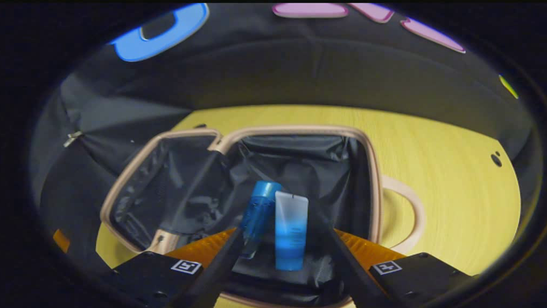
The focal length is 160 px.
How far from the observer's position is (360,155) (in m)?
0.21

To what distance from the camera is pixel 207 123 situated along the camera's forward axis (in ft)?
1.52

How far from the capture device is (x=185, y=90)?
1.406 feet

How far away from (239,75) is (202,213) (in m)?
0.35

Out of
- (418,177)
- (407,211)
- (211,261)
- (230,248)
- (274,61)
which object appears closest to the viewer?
(211,261)

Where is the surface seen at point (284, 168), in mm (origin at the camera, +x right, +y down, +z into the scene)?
(17, 26, 256)

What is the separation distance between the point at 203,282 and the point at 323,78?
0.41 meters

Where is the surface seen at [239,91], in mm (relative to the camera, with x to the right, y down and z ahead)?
(-95, -202, 414)

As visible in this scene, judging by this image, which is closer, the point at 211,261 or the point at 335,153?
the point at 211,261

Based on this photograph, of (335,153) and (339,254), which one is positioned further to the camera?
(335,153)

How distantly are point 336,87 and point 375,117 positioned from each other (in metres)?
0.13

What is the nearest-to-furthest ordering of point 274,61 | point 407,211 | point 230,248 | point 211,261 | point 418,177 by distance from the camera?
point 211,261, point 230,248, point 407,211, point 418,177, point 274,61

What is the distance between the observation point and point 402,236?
13.8cm

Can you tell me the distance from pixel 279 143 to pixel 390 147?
220mm

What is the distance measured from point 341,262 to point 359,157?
0.17m

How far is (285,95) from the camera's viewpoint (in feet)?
1.33

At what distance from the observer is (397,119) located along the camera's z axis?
0.32 m

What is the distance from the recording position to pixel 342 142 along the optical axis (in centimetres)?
23.0

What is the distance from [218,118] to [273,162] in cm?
28.9

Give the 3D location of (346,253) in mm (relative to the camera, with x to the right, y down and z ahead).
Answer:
(49, 73, 81)

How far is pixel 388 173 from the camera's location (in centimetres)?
22.6

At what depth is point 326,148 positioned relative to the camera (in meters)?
0.24

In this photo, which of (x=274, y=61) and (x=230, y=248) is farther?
(x=274, y=61)
